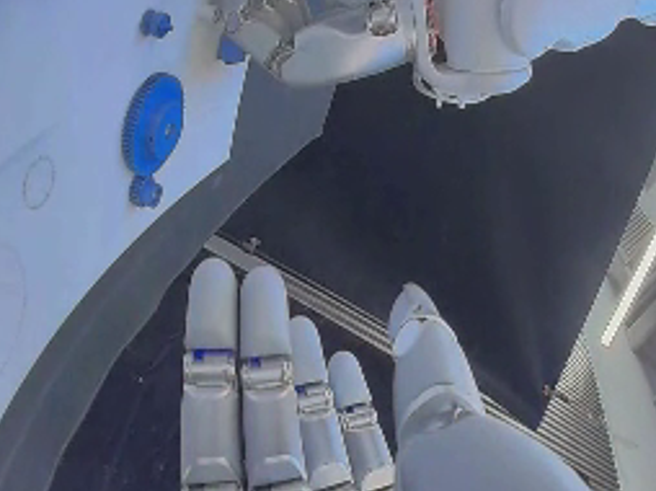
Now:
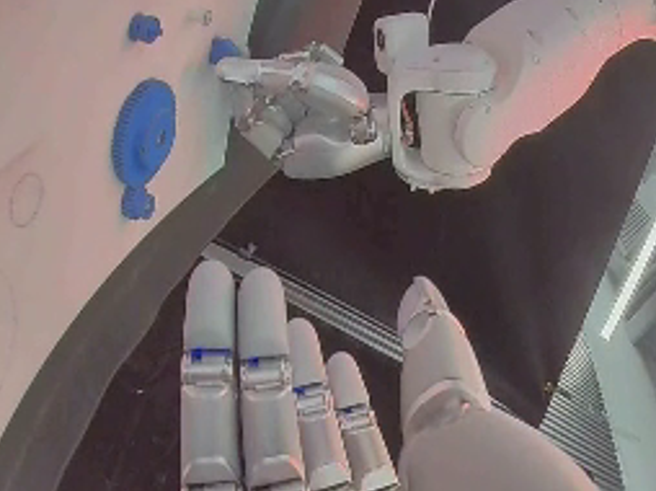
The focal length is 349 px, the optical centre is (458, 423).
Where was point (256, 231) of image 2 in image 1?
[260, 225]
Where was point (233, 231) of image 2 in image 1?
[237, 224]
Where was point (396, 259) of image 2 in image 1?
[397, 260]
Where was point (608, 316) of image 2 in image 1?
[608, 322]
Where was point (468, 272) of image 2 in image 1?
[469, 274]
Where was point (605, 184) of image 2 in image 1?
[607, 191]
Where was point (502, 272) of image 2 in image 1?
[502, 275]
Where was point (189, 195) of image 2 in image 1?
[196, 185]
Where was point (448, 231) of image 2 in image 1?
[449, 232]
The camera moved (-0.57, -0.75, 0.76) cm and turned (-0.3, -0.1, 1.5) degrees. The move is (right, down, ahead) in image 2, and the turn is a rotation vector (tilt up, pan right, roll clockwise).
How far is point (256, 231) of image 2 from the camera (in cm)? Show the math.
In image 1: (260, 225)
Lens distortion: too large to triangulate
Depth ≈ 91.4 cm
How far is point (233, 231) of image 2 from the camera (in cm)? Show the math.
In image 1: (237, 224)
Lens distortion: too large to triangulate
Depth ≈ 86.9 cm
